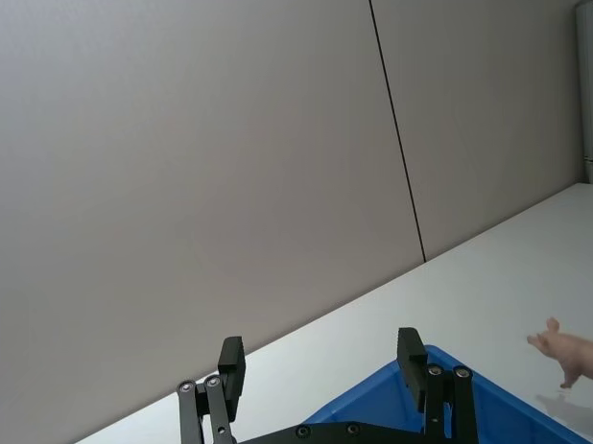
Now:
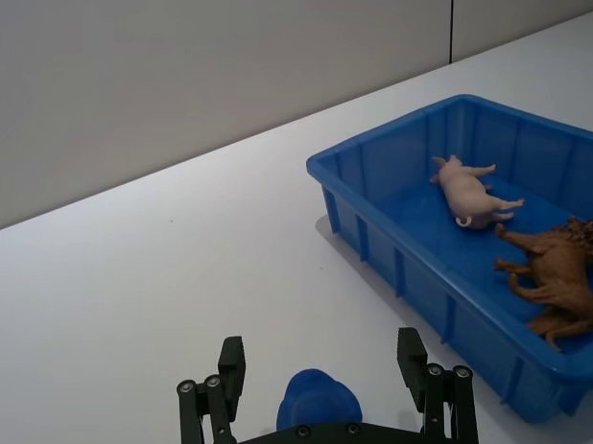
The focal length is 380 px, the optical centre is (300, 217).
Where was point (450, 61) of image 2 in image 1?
[424, 260]
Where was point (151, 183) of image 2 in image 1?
[143, 427]
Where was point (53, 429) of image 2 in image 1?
out of view
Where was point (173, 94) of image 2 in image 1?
[167, 333]
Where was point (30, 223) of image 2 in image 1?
out of view
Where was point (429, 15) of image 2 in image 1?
[397, 228]
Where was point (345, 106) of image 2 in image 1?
[330, 322]
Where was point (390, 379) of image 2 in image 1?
out of view
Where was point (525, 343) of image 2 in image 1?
out of view
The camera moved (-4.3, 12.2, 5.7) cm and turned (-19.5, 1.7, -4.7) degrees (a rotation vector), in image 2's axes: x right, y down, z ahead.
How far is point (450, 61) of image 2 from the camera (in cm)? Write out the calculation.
Match in image 1: (424, 260)
Lens distortion: small
Without the rotation = (424, 260) rotated by (19.5, -1.7, 4.7) degrees = (415, 139)
Parallax in y = 139 − 61 = 78 px
Pixels from centre = 139 − 217 = -78 px
Depth = (focal length × move down − pixels from centre × move ahead) / parallax = (380 × 12.2 − (-78) × 5.7) / 78 = (4636 − (-444.6)) / 78 = 5080.6 / 78 = 65.1 cm
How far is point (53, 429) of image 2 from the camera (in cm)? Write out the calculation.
Match in image 1: out of view, so can't triangulate
Estimated depth ≈ 24.2 cm
